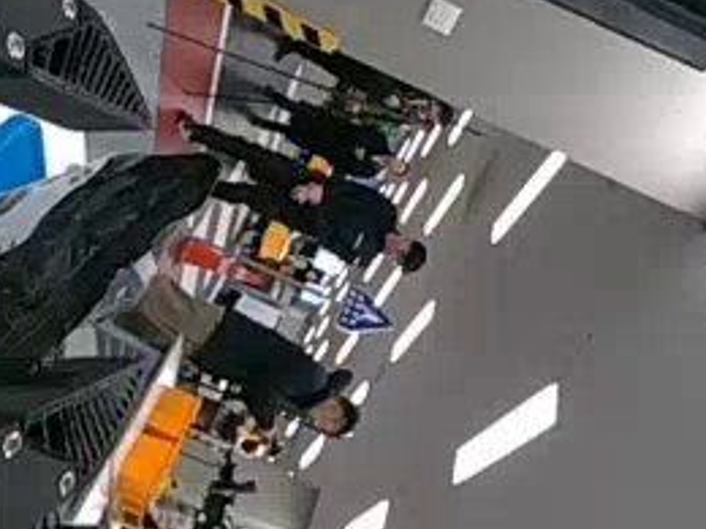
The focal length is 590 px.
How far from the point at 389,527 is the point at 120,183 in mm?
5004

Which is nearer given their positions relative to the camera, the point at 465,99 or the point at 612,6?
the point at 612,6

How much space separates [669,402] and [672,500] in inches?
16.12

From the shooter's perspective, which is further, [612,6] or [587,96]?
[587,96]

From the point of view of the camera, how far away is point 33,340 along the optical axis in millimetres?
175

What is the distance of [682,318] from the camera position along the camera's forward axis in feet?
8.63

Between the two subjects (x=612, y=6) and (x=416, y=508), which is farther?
(x=416, y=508)

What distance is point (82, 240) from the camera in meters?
0.18

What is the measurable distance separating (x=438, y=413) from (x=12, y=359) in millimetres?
4883

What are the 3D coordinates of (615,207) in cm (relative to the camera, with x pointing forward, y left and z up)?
(365.3, -162.6, 35.7)

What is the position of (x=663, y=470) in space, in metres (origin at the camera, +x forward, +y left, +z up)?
(2.348, -1.226, -0.815)

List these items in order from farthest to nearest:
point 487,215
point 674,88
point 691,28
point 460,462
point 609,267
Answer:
1. point 487,215
2. point 460,462
3. point 609,267
4. point 674,88
5. point 691,28

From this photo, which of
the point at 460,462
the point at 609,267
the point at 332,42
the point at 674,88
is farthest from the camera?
the point at 460,462

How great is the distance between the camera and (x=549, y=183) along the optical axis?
4.84m

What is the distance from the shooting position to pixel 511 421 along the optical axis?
364.9 cm

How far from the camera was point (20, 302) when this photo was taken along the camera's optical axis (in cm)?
17.1

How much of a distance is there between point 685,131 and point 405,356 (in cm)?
430.0

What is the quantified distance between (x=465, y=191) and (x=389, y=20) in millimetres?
4938

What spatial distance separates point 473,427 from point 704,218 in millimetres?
2086

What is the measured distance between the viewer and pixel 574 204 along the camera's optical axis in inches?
166.49

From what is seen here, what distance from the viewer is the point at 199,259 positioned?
16.984ft

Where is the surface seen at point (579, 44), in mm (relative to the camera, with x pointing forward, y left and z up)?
(2291, -893, 870)

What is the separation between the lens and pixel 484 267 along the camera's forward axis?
5.35 metres
